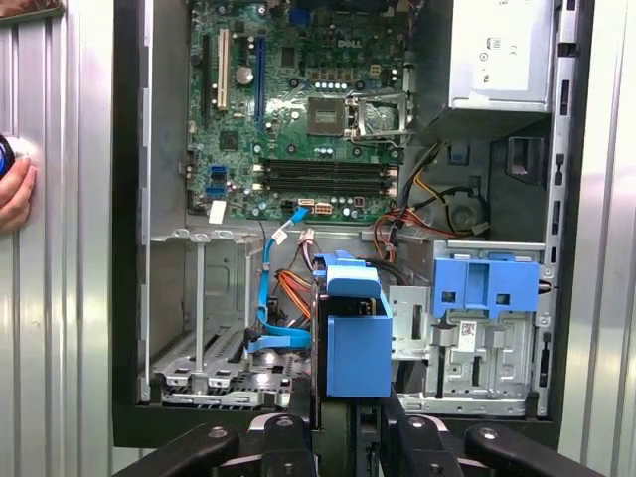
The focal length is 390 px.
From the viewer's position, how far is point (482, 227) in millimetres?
445

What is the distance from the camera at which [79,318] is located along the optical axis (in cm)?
47.9

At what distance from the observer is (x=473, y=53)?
0.305 meters

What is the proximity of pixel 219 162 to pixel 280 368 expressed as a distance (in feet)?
0.774

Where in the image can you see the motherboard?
(297,108)

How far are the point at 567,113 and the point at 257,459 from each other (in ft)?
1.067

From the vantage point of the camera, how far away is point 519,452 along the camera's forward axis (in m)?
0.095

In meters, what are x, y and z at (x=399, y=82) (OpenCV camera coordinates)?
(0.092, -0.180, 0.438)

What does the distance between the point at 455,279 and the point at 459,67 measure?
0.546ft

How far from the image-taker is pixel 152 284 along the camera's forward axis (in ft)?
1.197

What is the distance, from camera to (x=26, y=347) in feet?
1.575

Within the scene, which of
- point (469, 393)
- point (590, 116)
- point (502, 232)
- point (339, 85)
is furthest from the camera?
point (590, 116)

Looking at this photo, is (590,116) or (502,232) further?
(590,116)

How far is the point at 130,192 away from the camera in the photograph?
0.297 meters

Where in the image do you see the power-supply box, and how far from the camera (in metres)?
(496,55), 0.305 metres

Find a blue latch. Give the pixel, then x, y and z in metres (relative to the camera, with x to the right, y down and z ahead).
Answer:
[486,283], at (0.131, 0.031, 0.303)

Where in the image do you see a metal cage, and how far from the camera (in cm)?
(476, 358), 31.5 cm

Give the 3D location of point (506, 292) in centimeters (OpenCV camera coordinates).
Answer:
(14.6, 3.8, 30.2)

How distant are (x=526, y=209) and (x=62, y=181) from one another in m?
0.510

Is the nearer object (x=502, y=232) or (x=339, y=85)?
(x=502, y=232)

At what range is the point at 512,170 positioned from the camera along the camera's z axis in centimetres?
31.3
